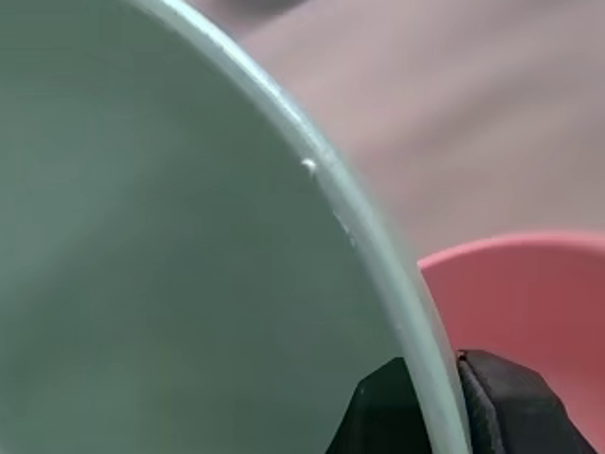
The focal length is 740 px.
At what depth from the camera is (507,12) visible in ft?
0.973

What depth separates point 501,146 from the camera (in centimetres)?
26.2

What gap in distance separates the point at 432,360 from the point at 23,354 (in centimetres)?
8.9

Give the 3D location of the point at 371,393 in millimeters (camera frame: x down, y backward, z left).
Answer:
(17, -73, -7)

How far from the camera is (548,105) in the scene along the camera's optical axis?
0.848ft

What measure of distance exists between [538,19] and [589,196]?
0.291 feet

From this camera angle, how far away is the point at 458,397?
67 mm

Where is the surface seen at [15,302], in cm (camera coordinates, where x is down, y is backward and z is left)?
(1.3, -12.5, 4.7)

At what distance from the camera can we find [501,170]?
0.256m

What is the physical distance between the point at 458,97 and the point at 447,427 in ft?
0.784

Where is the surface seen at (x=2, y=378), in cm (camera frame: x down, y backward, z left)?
(2.7, -13.3, 5.3)

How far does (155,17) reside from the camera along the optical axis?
0.225ft

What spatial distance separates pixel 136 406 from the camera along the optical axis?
122 millimetres

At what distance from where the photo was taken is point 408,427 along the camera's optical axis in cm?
6.9

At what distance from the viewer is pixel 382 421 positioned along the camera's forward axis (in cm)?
7.0
